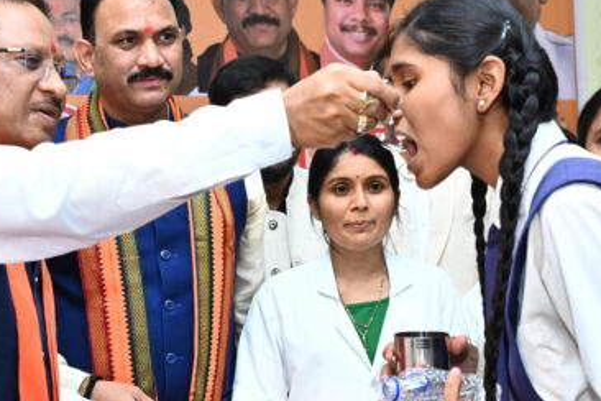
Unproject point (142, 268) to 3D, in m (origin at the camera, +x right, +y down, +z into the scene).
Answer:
(-0.41, 0.18, 2.35)

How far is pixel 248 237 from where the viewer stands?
8.61ft

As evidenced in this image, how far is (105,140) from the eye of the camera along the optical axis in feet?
4.77

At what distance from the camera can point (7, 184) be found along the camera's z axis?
4.65 feet

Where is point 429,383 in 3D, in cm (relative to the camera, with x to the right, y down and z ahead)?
(24, 34, 170)

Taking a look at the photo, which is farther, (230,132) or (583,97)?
(583,97)

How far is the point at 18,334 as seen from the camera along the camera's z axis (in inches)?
63.0

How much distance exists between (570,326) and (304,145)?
20.6 inches

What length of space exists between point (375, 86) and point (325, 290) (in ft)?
4.27

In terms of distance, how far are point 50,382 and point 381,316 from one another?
125 cm

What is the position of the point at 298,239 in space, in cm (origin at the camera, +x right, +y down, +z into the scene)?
(-1, 14, 340)

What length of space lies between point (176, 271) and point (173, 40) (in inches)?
27.2

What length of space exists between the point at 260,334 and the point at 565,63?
2738 mm

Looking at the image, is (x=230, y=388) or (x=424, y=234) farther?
(x=424, y=234)

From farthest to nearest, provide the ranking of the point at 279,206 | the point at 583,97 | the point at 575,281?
the point at 583,97 > the point at 279,206 > the point at 575,281

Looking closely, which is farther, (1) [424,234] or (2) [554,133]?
(1) [424,234]

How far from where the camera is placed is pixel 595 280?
1386 mm

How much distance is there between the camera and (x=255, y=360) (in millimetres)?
2538

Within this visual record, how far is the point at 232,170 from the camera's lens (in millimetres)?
1468

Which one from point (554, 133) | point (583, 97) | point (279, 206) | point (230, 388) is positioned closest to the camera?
point (554, 133)

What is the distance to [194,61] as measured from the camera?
4119mm

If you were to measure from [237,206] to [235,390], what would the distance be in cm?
50

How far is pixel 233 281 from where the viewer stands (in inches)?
102
